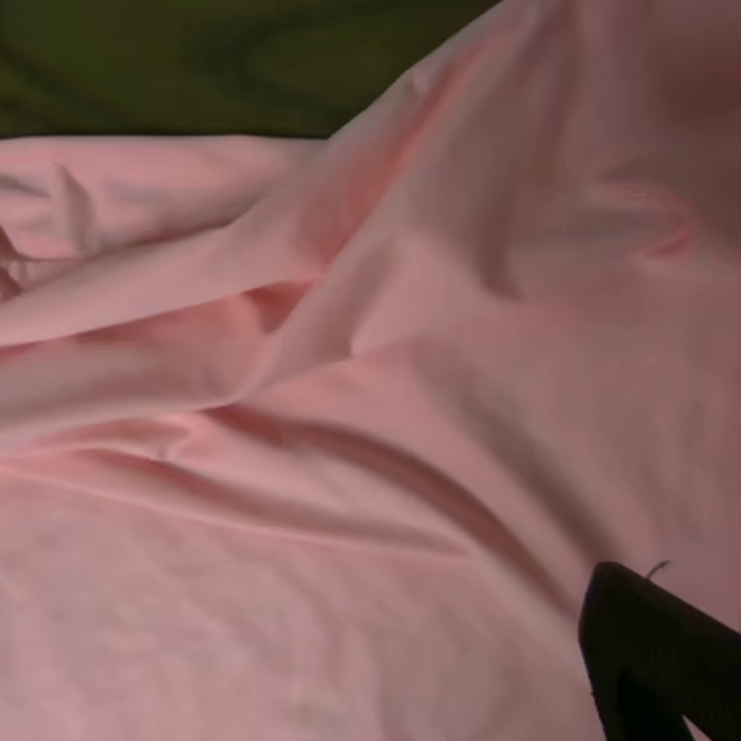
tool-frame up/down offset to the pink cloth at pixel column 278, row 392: down 3.9 cm
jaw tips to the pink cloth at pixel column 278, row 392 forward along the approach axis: 14.8 cm
